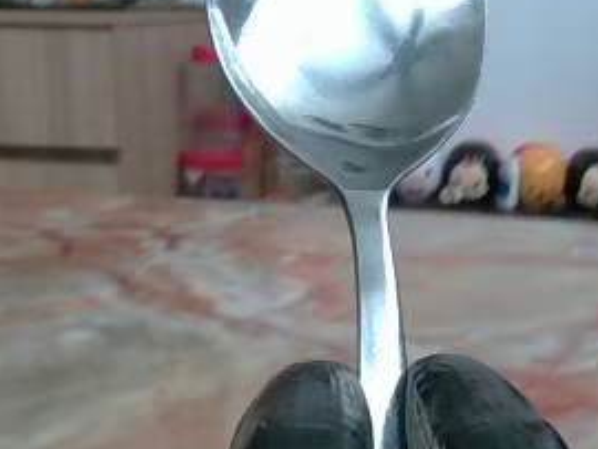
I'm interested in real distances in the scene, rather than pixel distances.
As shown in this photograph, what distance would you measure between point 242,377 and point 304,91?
14.83 inches

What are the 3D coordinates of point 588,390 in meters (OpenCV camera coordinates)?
(0.158, 0.091, 0.484)

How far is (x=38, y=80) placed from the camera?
47.57 inches

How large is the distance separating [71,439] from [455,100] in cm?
33.3

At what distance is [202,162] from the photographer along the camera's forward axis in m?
1.433

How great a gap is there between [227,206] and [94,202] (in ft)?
0.437

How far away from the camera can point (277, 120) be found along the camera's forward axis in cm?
12.7

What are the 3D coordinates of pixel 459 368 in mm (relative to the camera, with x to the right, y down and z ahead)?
(16, 15, 92)

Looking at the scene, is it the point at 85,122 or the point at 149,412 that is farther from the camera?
the point at 85,122

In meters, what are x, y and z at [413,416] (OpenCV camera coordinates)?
(0.011, 0.019, 0.089)

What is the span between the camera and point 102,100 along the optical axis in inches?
47.41

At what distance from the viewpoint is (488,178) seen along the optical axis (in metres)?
1.639

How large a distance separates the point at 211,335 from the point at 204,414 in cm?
10.9

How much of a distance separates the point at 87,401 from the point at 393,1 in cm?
36.5

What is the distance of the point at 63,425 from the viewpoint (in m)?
0.427

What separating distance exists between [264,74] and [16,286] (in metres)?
0.544

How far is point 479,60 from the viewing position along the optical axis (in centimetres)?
13.4

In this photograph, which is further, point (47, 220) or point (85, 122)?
point (85, 122)

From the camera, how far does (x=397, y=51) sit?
132 millimetres

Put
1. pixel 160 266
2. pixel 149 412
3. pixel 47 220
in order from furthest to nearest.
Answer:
pixel 47 220 → pixel 160 266 → pixel 149 412

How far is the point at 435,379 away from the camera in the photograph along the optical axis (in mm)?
90

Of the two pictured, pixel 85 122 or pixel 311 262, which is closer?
pixel 311 262

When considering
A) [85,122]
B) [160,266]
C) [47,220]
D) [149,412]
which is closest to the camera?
[149,412]
